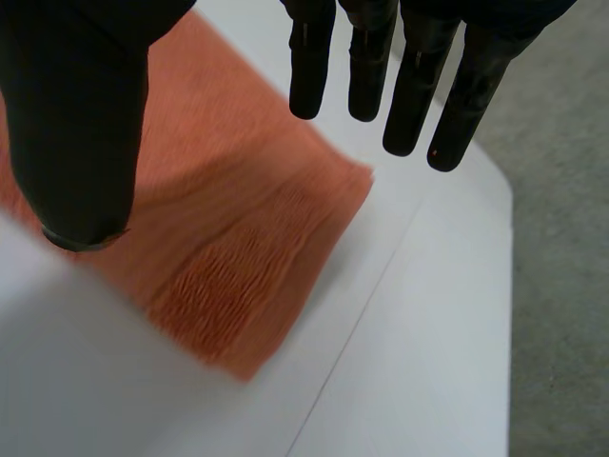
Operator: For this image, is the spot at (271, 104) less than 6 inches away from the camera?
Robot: no
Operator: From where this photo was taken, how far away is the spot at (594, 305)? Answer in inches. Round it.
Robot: 25 inches
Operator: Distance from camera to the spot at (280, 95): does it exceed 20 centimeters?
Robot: yes
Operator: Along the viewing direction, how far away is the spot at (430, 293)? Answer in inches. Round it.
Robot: 11 inches
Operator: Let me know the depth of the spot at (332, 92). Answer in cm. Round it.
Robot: 36 centimeters
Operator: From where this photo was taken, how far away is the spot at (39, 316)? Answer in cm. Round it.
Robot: 13 centimeters
